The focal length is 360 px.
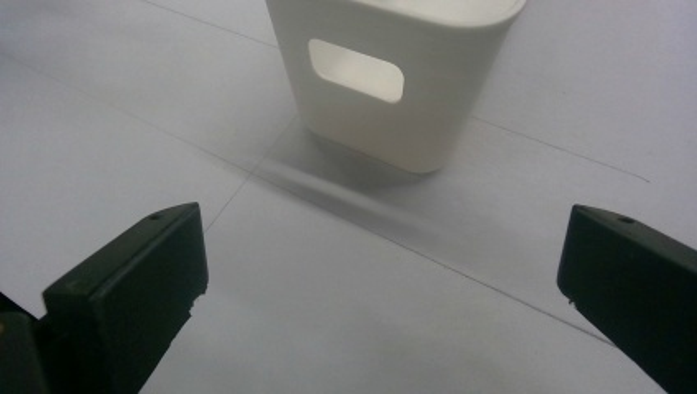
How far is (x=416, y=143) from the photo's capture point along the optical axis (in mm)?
159

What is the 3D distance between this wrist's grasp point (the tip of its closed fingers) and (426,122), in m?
0.053

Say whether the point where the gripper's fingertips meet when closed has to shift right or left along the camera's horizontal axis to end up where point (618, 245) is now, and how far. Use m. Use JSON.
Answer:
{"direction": "right", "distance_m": 0.046}

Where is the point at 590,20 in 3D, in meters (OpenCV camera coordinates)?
(0.170, -0.123, 0.248)

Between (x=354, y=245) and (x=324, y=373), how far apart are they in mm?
57

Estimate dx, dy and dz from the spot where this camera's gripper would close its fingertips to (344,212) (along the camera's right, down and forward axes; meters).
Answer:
(-0.011, 0.002, 0.069)

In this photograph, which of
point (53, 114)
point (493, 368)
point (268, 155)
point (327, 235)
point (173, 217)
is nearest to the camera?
point (173, 217)

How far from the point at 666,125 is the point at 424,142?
155mm

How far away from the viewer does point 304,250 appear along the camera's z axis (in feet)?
0.565

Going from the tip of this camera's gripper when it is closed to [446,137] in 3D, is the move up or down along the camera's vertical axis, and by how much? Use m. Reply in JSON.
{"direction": "up", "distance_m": 0.032}

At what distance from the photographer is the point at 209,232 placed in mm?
179

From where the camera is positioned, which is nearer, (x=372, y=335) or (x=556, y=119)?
(x=372, y=335)

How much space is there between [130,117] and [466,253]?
209mm

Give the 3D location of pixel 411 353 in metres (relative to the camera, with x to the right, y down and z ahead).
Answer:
(0.027, 0.066, 0.149)

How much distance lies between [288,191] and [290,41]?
0.248 feet

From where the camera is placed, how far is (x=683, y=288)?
6.0cm

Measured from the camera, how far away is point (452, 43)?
10.6cm

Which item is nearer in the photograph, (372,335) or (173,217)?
(173,217)

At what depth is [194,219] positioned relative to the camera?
0.282 ft

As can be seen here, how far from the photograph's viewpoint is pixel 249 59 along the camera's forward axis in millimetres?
239

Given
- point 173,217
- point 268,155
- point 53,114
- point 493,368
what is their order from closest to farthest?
point 173,217 < point 493,368 < point 268,155 < point 53,114

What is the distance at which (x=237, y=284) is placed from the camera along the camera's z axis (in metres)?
0.165

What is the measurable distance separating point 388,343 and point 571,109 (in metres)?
0.172

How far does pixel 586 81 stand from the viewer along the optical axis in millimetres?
220

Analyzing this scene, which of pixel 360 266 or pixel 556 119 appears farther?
pixel 556 119

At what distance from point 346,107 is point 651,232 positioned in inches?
4.66

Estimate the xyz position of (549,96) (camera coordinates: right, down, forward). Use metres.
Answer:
(0.122, -0.061, 0.215)
